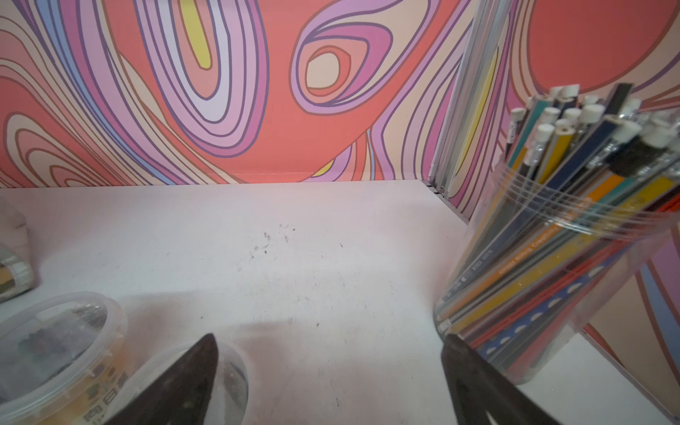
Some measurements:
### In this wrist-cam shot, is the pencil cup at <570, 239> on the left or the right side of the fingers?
Going by the photo, right.

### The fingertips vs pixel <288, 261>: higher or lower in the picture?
In the picture, the fingertips appear lower than pixel <288, 261>.

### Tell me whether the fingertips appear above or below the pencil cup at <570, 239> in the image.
The fingertips appear below the pencil cup at <570, 239> in the image.

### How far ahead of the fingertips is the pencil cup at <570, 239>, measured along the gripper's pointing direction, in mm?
49 mm forward.

